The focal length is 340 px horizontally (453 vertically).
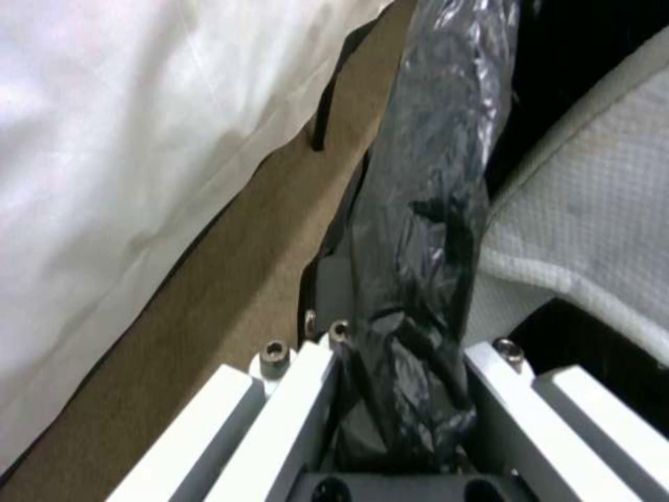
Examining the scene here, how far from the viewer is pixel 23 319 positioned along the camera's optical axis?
126 millimetres

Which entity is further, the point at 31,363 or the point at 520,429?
the point at 31,363

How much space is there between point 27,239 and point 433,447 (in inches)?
5.36

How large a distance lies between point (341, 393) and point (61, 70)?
0.112 m

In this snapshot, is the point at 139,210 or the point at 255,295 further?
the point at 255,295

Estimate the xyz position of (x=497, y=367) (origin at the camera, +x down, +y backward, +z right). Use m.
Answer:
(0.021, -0.081, 0.039)

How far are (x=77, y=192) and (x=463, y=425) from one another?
13.9 cm

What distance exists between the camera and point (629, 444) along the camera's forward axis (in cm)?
6.3

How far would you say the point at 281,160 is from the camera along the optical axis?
0.699m

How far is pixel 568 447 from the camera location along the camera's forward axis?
6.1 cm

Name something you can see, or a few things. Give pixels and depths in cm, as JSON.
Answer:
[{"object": "crinkled black bag", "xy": [432, 209], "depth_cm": 7.4}]

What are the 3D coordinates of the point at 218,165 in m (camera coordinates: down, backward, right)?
(-0.037, -0.203, -0.070)

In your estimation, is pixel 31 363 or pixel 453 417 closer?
pixel 453 417

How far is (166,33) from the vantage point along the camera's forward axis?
0.132 metres

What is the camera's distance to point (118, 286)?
0.175 meters

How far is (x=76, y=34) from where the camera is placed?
0.345 ft

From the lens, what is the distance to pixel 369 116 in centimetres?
80.9

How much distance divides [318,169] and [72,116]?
60.7 cm
